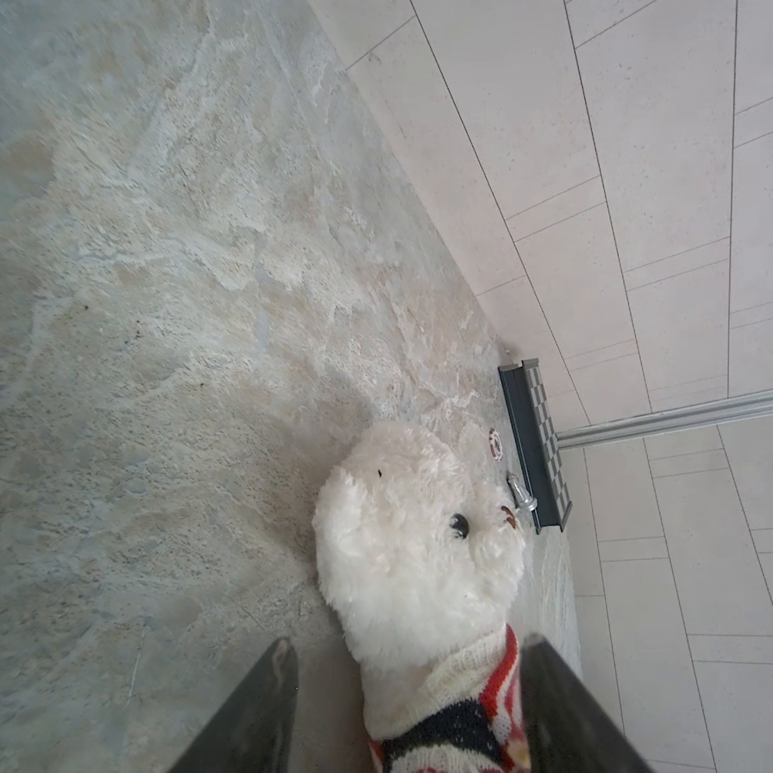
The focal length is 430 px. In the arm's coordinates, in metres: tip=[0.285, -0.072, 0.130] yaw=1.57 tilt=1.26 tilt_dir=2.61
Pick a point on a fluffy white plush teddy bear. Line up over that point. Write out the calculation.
Fluffy white plush teddy bear: pixel (418, 529)
Spot straight below the gripper: (104, 664)
Offset right in the image ~ 0.092 m
Offset up in the image ~ 0.053 m
Image right, in the arm's axes = (cos(yaw), sin(yaw)) = (cos(1.57), sin(1.57)) = (0.001, 1.000)
Image up, in the arm's axes = (-sin(yaw), cos(yaw)) = (-1.000, 0.001)
Move = offset right * image right + offset up * image up = 0.092 * (0.001, 1.000) + 0.053 * (-1.000, 0.001) = (-0.053, 0.092) m
Target = tip + move = (0.285, -0.072) + (-0.053, 0.092) = (0.232, 0.020) m
Length of the move = sqrt((-0.053)**2 + 0.092**2) = 0.106 m
Lined up before the move (within 0.02 m)? 0.106 >= 0.02, so no
